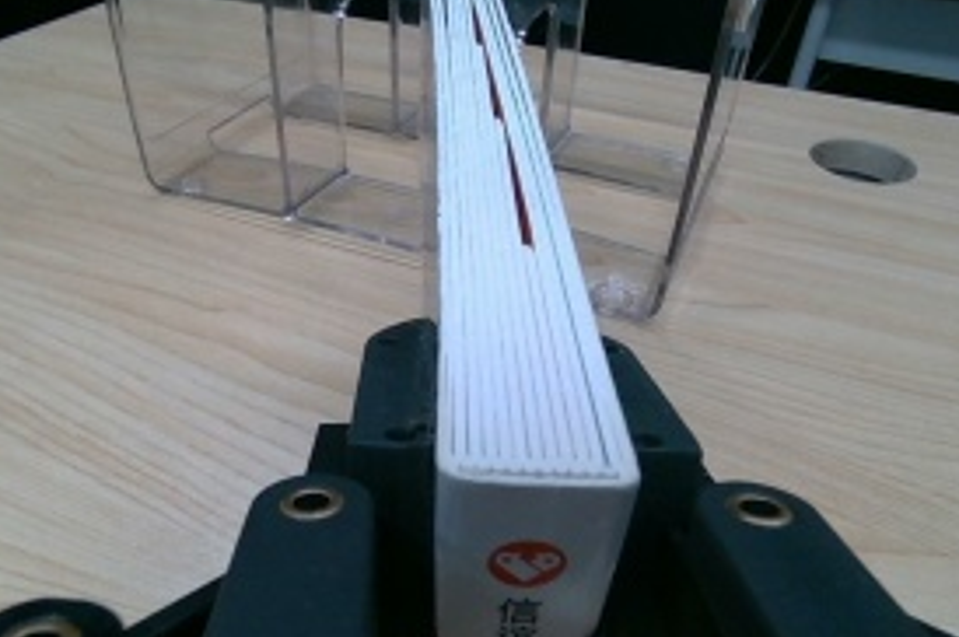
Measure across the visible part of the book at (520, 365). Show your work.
Actual span ≈ 1.7 cm
Endpoints: (440, 366), (608, 364)
Apparent span = √((608 - 440)² + (366 - 364)²) = 168 px
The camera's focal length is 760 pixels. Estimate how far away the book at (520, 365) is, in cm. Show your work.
Depth = focal length × actual span / apparent span = 760 × 1.7 / 168 = 7.7 cm
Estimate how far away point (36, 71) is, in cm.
48.3
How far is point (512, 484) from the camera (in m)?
0.066
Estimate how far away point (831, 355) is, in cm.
26.7
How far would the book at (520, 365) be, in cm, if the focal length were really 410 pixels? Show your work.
Depth = focal length × actual span / apparent span = 410 × 1.7 / 168 = 4.1 cm
